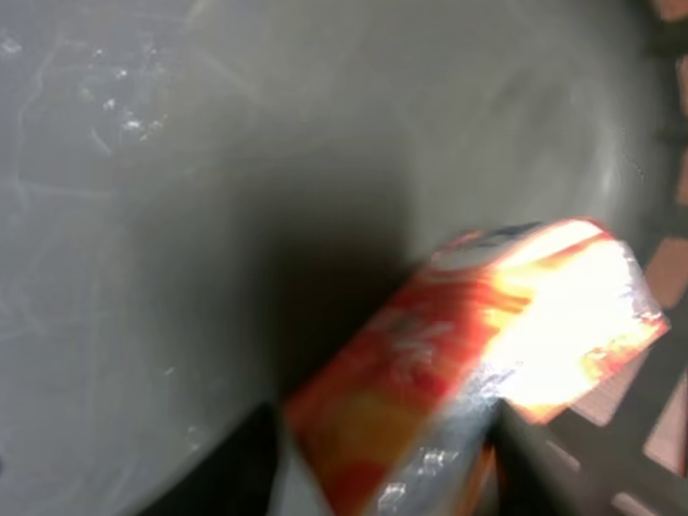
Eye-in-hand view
Q1. Can you tell how far point (427,69) is from the camera? Reply in plain English.
A1. Its depth is about 11.7 centimeters.

Q2. Is point (169,162) nearer to the point the photo was taken from than point (657,174)? Yes or no?
A2. Yes.

Q3. What's the camera depth reading for point (85,271)? Reply in plain English.
A3. It's about 10.4 centimeters away.

Q4. nearer the camera? point (505,432) or point (338,169)
Reply in plain English.
A4. Closer: point (505,432)

Q5. Find the depth of point (232,268). Reply in plain English.
A5. Somewhere near 11.2 centimeters.

Q6. dist point (505,432) to point (169,162)? Reply in plain English.
A6. It's about 8.8 centimeters.

